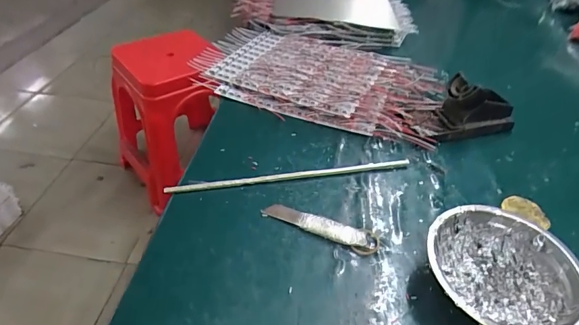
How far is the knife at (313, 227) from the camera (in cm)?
38.4
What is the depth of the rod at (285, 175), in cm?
43.5
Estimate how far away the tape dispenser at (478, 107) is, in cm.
50.1
